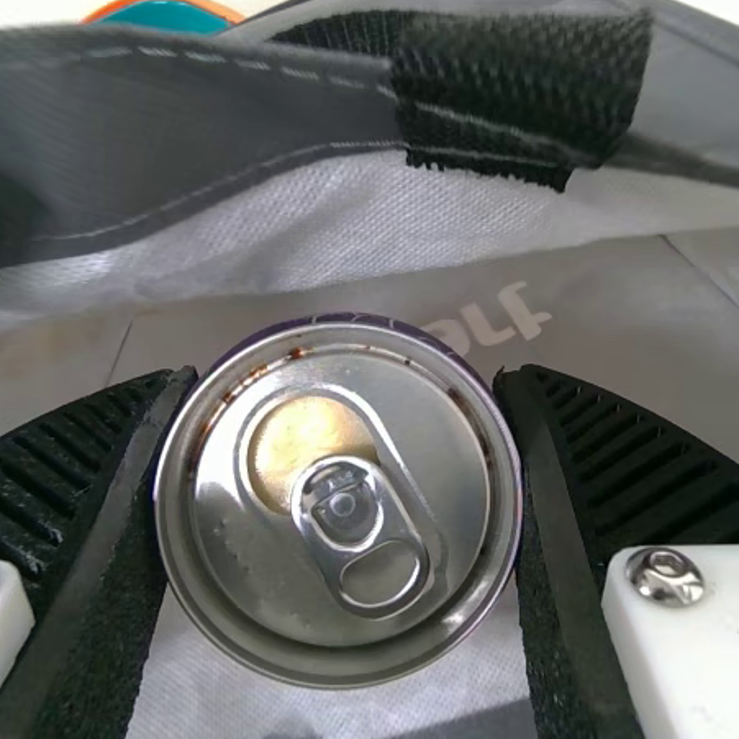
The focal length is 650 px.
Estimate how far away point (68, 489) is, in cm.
8.4
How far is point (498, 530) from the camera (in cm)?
9.9
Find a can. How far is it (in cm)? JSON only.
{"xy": [338, 480], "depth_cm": 9.6}
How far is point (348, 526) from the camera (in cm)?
9.6
